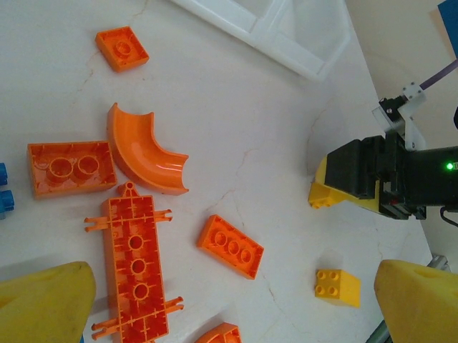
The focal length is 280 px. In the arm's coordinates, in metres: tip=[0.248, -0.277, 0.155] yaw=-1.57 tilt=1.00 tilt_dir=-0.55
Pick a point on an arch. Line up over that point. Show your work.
Arch: pixel (147, 150)
Going straight down, the gripper lands at: (119, 275)
Error right in the picture: about 0.012 m
Error up in the picture: about 0.093 m
Picture right, in the arm's axes = (cos(yaw), sin(yaw)) = (cos(-1.57), sin(-1.57)) = (0.001, -1.000)
Picture up, in the arm's axes = (-sin(yaw), cos(yaw)) = (1.000, 0.001)
Move = error right * picture right + error up * picture up = 0.012 * (0.001, -1.000) + 0.093 * (1.000, 0.001) = (0.093, -0.012) m
Goal = tip + move = (0.248, -0.277) + (0.093, -0.012) = (0.341, -0.289) m
Length of the move = sqrt(0.093^2 + (-0.012)^2) = 0.094 m
Lined up before moving (within 0.02 m)? 0.094 >= 0.02, so no
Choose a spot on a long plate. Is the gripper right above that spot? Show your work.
Long plate: pixel (137, 268)
Going straight down, the gripper lands at: (119, 275)
Error right in the picture: about 0.011 m
Error up in the picture: about 0.004 m
Picture right, in the arm's axes = (cos(yaw), sin(yaw)) = (cos(-1.57), sin(-1.57)) = (0.001, -1.000)
Picture up, in the arm's axes = (-sin(yaw), cos(yaw)) = (1.000, 0.001)
Move = error right * picture right + error up * picture up = 0.011 * (0.001, -1.000) + 0.004 * (1.000, 0.001) = (0.004, -0.011) m
Goal = tip + move = (0.248, -0.277) + (0.004, -0.011) = (0.252, -0.288) m
Length of the move = sqrt(0.004^2 + (-0.011)^2) = 0.012 m
Lined up (within 0.02 m)? 0.012 < 0.02, so yes
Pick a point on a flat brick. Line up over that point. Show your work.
Flat brick: pixel (230, 246)
Going straight down, the gripper lands at: (119, 275)
Error right in the picture: about 0.101 m
Error up in the picture: about 0.023 m
Picture right, in the arm's axes = (cos(yaw), sin(yaw)) = (cos(-1.57), sin(-1.57)) = (0.001, -1.000)
Picture up, in the arm's axes = (-sin(yaw), cos(yaw)) = (1.000, 0.001)
Move = error right * picture right + error up * picture up = 0.101 * (0.001, -1.000) + 0.023 * (1.000, 0.001) = (0.023, -0.101) m
Goal = tip + move = (0.248, -0.277) + (0.023, -0.101) = (0.271, -0.378) m
Length of the move = sqrt(0.023^2 + (-0.101)^2) = 0.104 m
Lined up before moving (within 0.02 m)? 0.104 >= 0.02, so no
